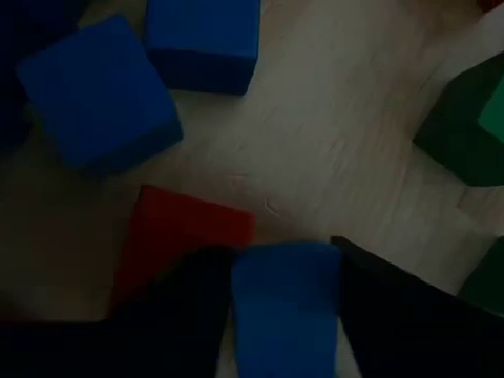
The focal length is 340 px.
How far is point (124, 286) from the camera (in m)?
0.09
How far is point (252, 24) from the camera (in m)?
0.09
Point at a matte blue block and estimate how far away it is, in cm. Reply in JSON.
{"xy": [202, 32], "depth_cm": 8.7}
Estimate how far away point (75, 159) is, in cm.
8.0
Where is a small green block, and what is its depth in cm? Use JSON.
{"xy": [498, 131], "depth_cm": 9.7}
